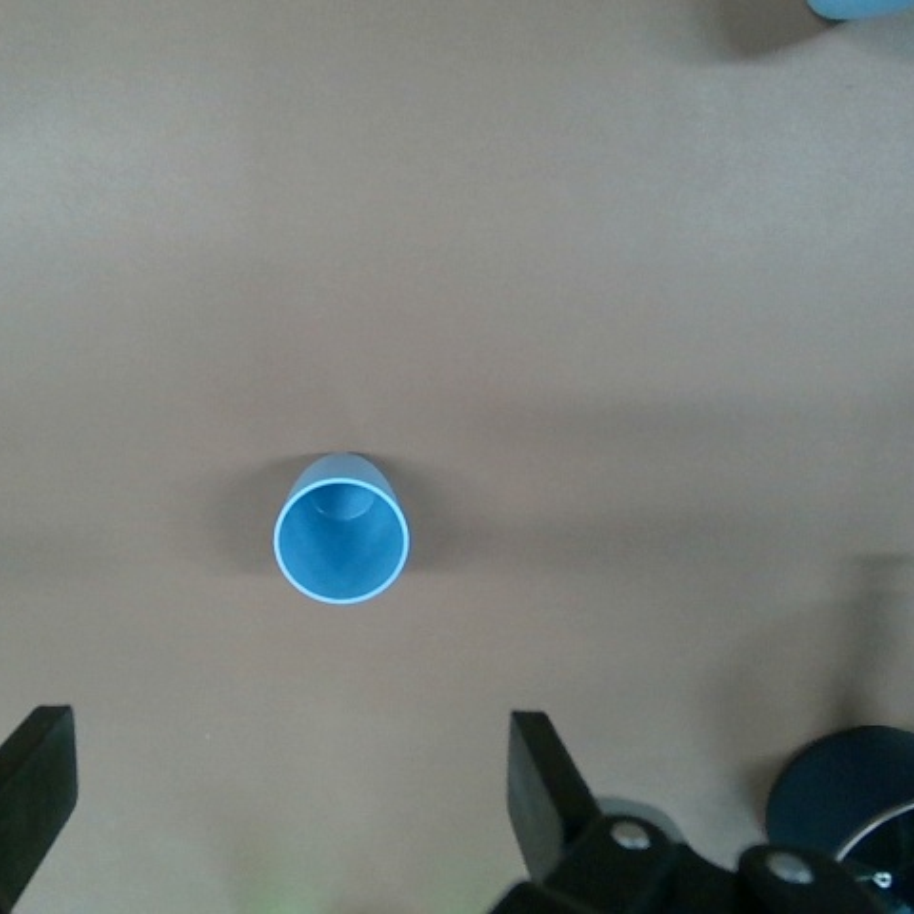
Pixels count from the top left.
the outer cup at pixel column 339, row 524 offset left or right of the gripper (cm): right: 1
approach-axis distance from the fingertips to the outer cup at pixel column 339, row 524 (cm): 36
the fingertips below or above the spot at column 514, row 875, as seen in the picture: above
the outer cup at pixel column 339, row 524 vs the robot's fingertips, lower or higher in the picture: higher
